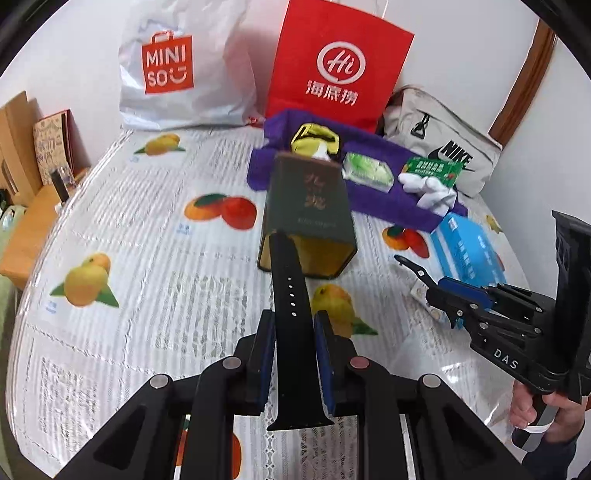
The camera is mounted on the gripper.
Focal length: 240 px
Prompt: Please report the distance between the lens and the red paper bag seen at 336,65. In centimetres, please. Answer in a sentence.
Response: The estimated depth of the red paper bag seen at 336,65 from the camera is 33.5 cm.

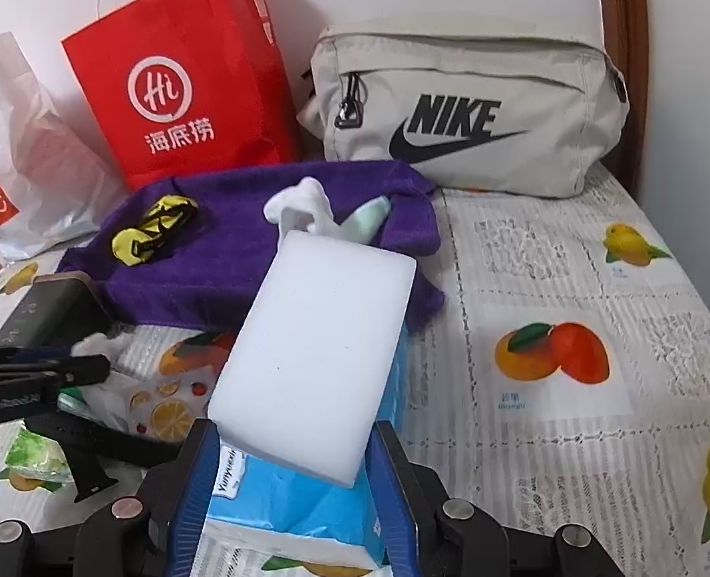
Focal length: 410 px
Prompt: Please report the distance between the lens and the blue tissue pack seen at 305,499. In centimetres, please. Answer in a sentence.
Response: The estimated depth of the blue tissue pack seen at 305,499 from the camera is 14.6 cm.

